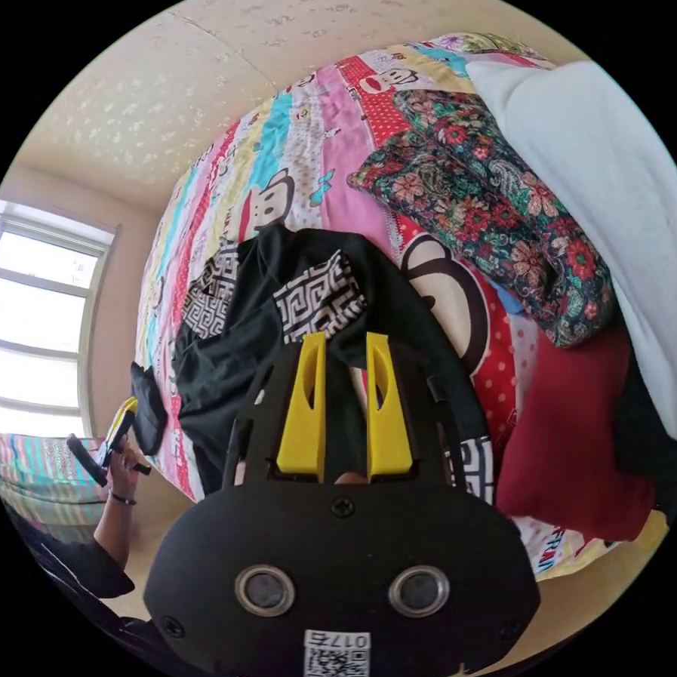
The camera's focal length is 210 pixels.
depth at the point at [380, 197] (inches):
8
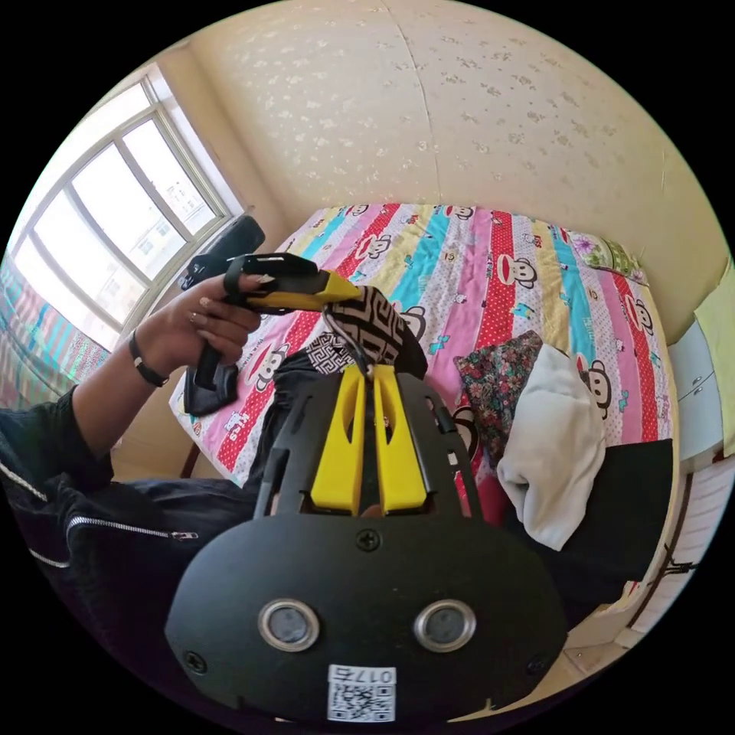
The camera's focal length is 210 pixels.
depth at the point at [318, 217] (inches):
47
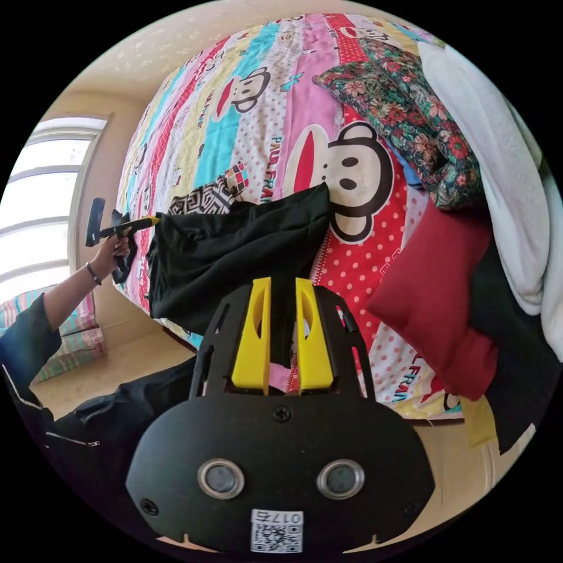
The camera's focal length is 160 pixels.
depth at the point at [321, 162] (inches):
8
